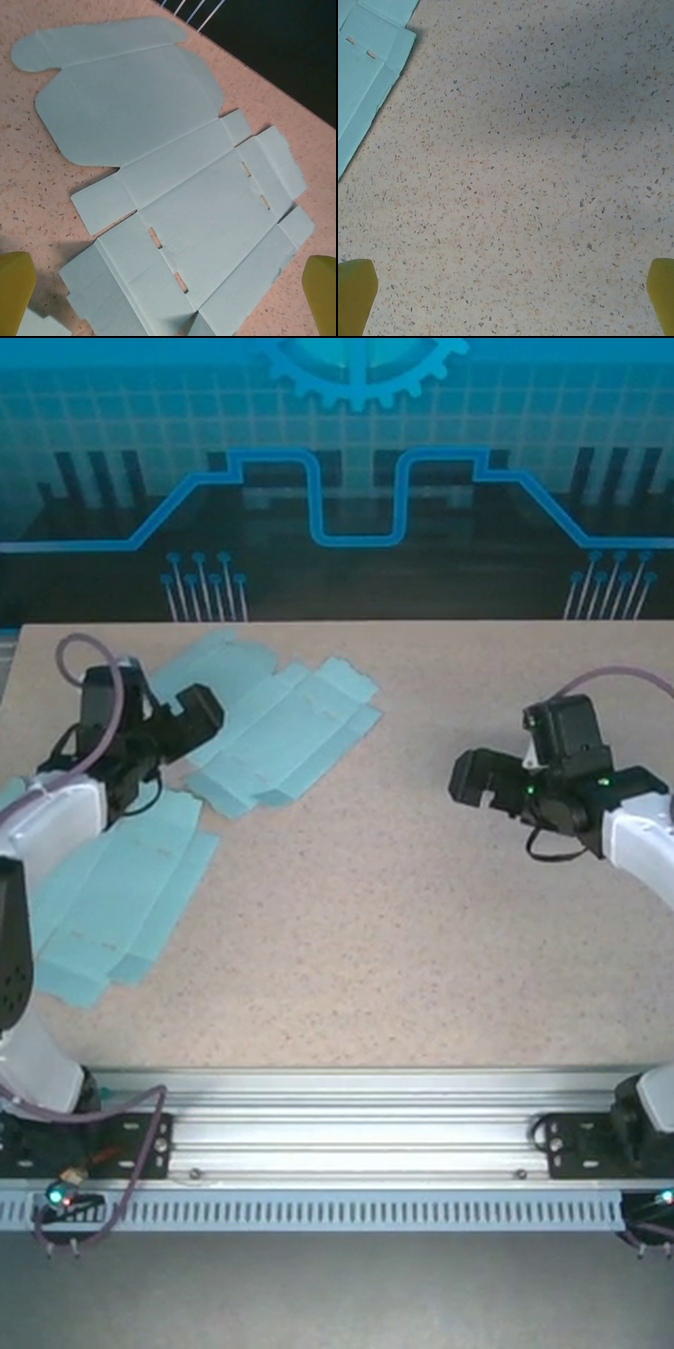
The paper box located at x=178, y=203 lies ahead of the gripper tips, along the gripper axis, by 149 mm.
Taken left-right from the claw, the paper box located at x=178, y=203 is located 10 mm to the right.
